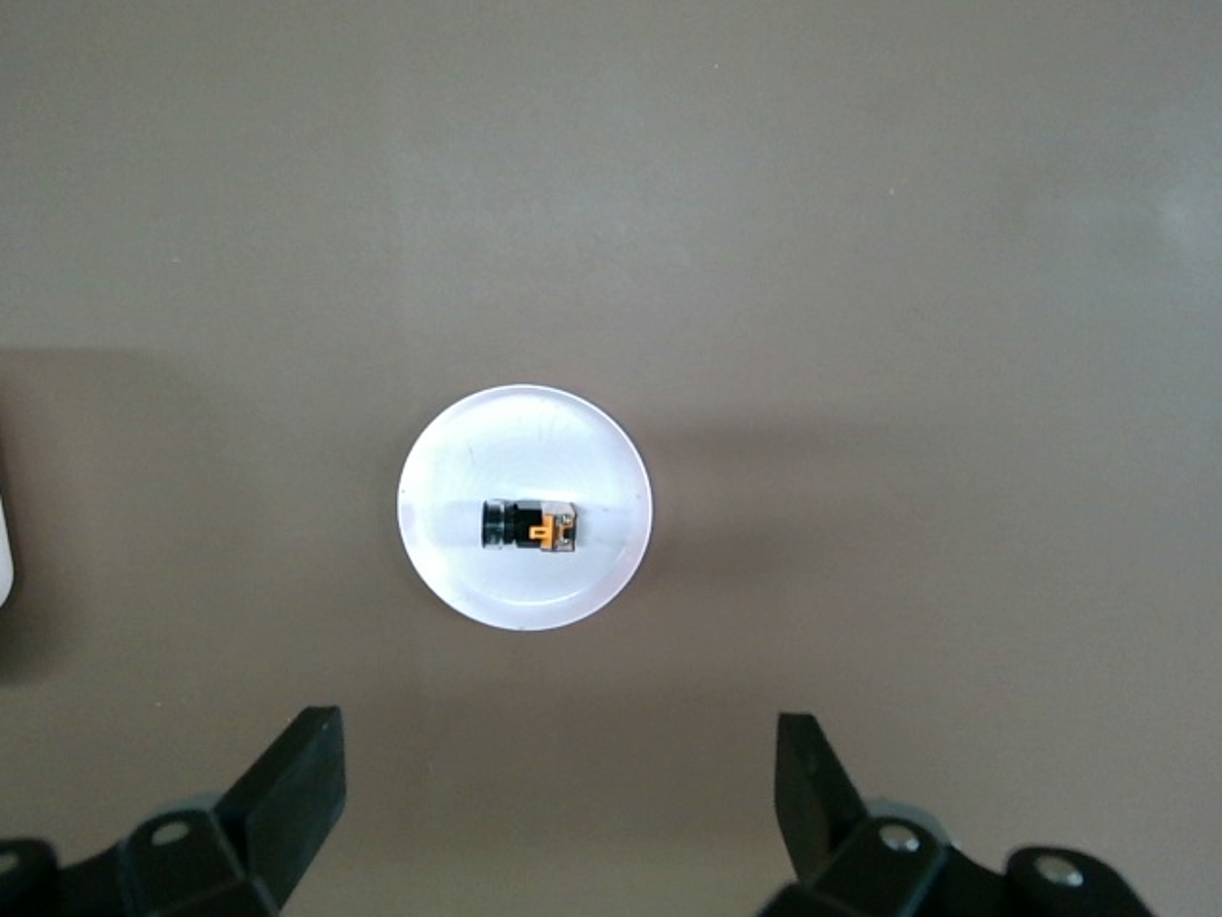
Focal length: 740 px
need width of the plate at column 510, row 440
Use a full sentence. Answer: From the image, the width of the plate at column 510, row 440 is estimated at 184 mm.
